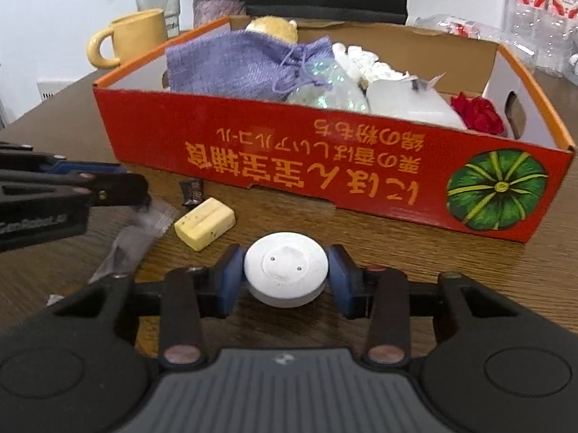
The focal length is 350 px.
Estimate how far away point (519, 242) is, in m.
0.180
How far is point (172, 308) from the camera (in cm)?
7.1
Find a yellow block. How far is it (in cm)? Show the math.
Pixel: (204, 217)
Edge pixels: (181, 241), (228, 206)
Size in the image = sqrt((228 - 181)**2 + (241 - 206)**2) = 59 px
Actual size ~ 3.4 cm
Depth = focal length * actual size / size in the image = 350 * 3.4 / 59 = 20.2 cm
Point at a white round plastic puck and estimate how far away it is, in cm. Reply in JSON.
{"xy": [285, 270], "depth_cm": 13.4}
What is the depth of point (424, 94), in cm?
25.1
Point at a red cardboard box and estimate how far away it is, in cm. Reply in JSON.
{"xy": [332, 170], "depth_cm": 19.8}
